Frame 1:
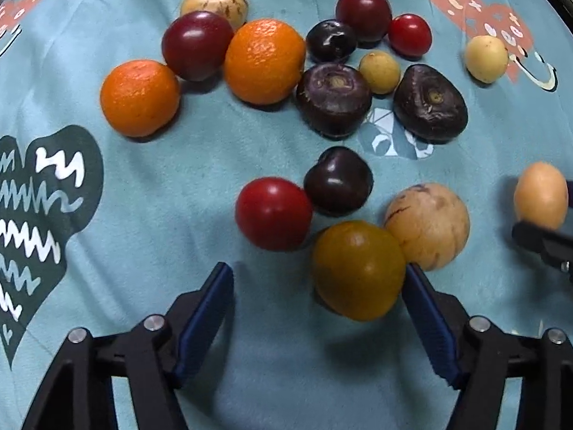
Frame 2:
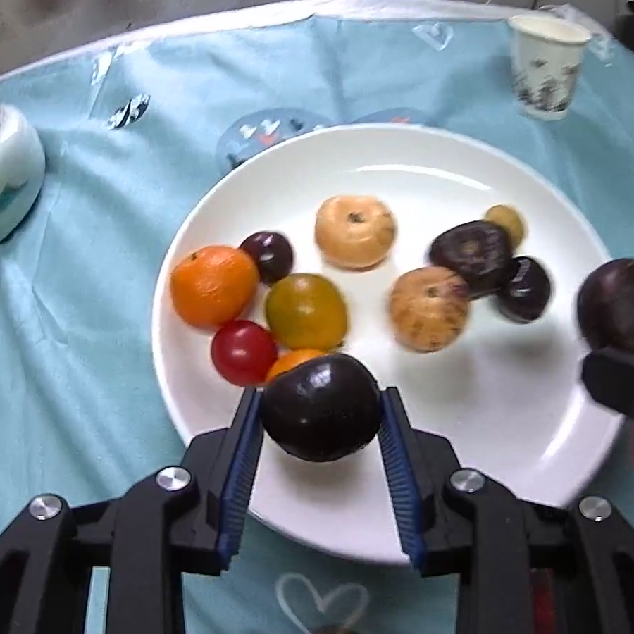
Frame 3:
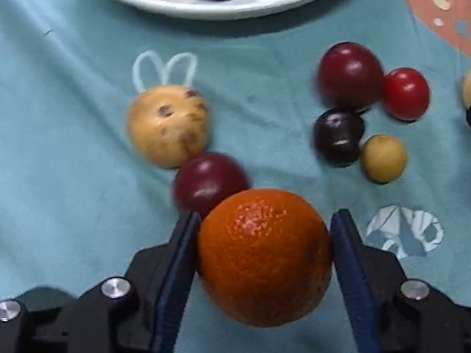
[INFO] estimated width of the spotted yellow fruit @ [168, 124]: 0.044 m
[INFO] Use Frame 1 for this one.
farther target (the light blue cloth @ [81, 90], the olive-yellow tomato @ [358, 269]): the light blue cloth
